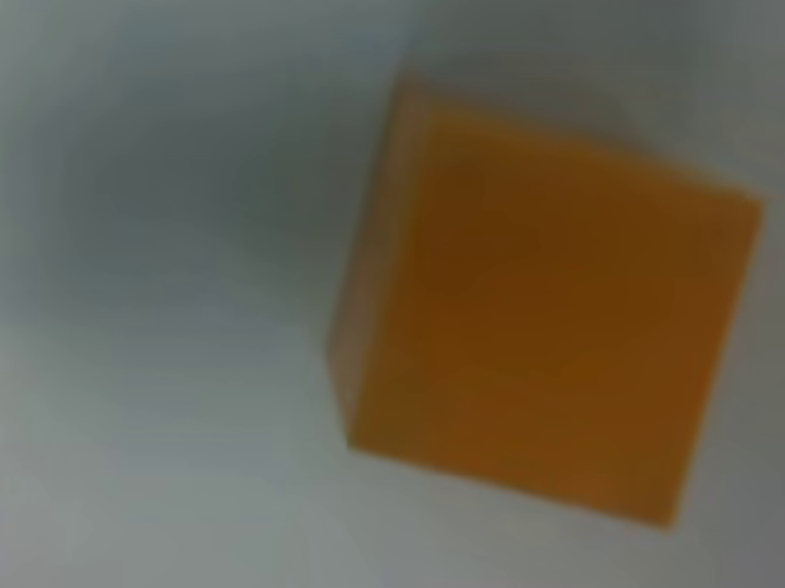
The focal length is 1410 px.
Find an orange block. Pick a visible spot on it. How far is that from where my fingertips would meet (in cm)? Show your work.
Where the fingertips would meet: at (321, 509), depth: about 12.0 cm
Orange block: at (544, 279), depth: about 15.2 cm
Ahead = object depth - fingertip depth = 15.2 - 12.0 = 3.2 cm
Right of the fingertips: about 2.5 cm
Down from the fingertips: about -1.6 cm
Total distance = sqrt(ahead^2 + right^2 + down^2) = sqrt(3.2^2 + 2.5^2 + (-1.6)^2) = 4.4 cm
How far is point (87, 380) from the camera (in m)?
0.193
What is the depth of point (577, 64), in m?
0.189
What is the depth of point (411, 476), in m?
0.194
